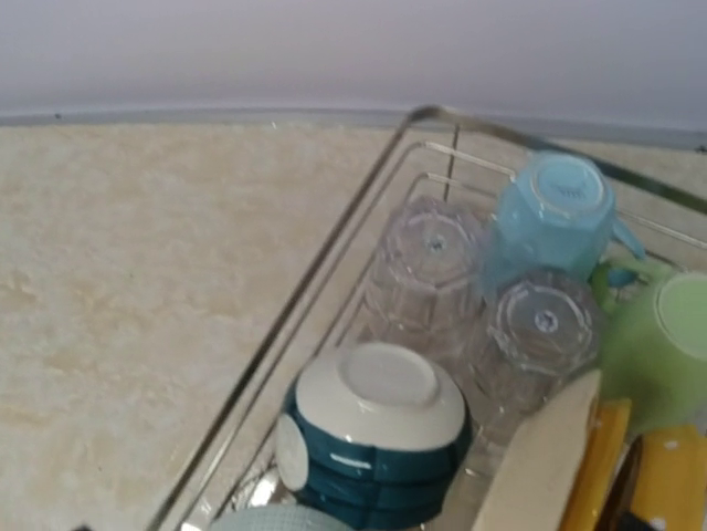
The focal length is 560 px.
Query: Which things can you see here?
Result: I can see a metal wire rack on a beige counter, holding a light blue mug, a pale green mug, two clear glasses, a teal-and-white bowl, and some cream and yellow dishes.
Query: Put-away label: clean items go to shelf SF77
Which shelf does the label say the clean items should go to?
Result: The label says they go to shelf SF77.
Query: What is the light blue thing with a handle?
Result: It is an upside-down mug.
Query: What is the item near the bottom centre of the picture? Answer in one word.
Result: Bowl
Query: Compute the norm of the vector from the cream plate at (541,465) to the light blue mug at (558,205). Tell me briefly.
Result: Around 176 millimeters, point to point.
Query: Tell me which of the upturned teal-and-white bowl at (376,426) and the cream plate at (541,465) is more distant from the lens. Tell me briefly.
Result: I'd go with the upturned teal-and-white bowl.
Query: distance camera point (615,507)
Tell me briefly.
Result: Its depth is about 197 millimeters.
